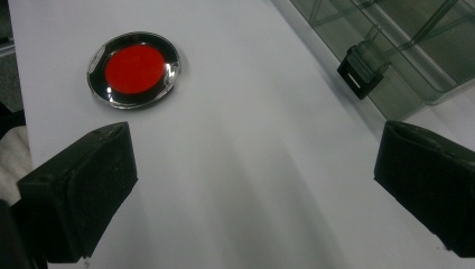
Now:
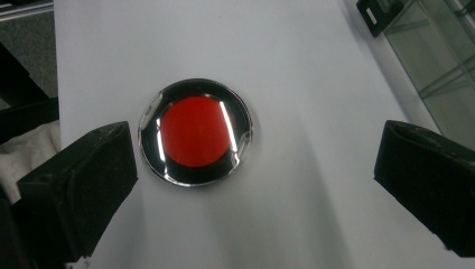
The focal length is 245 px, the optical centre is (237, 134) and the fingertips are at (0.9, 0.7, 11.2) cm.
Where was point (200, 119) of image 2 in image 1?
[138, 60]
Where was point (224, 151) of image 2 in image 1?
[159, 79]
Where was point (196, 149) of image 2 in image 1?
[137, 81]
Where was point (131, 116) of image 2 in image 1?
[82, 69]
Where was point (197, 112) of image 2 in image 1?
[136, 56]
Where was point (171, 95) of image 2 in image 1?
[113, 46]
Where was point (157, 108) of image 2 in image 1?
[101, 56]
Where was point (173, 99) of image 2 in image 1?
[114, 49]
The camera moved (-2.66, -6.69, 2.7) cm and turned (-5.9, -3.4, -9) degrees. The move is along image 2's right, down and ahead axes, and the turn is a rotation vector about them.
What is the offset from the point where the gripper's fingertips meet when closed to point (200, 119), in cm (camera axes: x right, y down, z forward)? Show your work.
Same point in image 1: (138, 60)
Lens distortion: small
Corrected for the turn = (138, 60) rotated by (5.9, 3.4, 9) degrees = (166, 19)
Disparity in y = 19 - 119 = -100 px
Pixels from centre = 19 - 134 = -115 px
Depth = (focal length * move down - pixels from centre * move ahead) / disparity = (245 * (-6.69) - (-115) * 2.7) / (-100) = (-1639.05 - (-310.5)) / (-100) = -1328.55 / (-100) = 13.3 cm
Right of the camera = (x - centre x) * depth / focal length = (200 - 237) * 13.3 / 245 = -2.0 cm
Down from the camera = (y - centre y) * depth / focal length = (119 - 134) * 13.3 / 245 = -0.8 cm
From the fingertips = (right, down, depth) - fingertips = (-2.0, -0.8, 13.3) - (0.9, 0.7, 11.2) = (-2.9, -1.5, 2.1) cm
Is that point where the fingertips would close? no
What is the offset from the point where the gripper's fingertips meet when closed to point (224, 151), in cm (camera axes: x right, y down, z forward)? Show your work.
Same point in image 1: (159, 79)
Lens distortion: small
Corrected for the turn = (159, 79) rotated by (5.9, 3.4, 9) degrees = (184, 42)
Disparity in y = 42 - 151 = -109 px
Pixels from centre = 42 - 134 = -92 px
Depth = (focal length * move down - pixels from centre * move ahead) / disparity = (245 * (-6.69) - (-92) * 2.7) / (-109) = (-1639.05 - (-248.4)) / (-109) = -1390.65 / (-109) = 12.8 cm
Right of the camera = (x - centre x) * depth / focal length = (224 - 237) * 12.8 / 245 = -0.7 cm
Down from the camera = (y - centre y) * depth / focal length = (151 - 134) * 12.8 / 245 = 0.9 cm
From the fingertips = (right, down, depth) - fingertips = (-0.7, 0.9, 12.8) - (0.9, 0.7, 11.2) = (-1.6, 0.2, 1.6) cm
Is that point where the fingertips would close? maybe
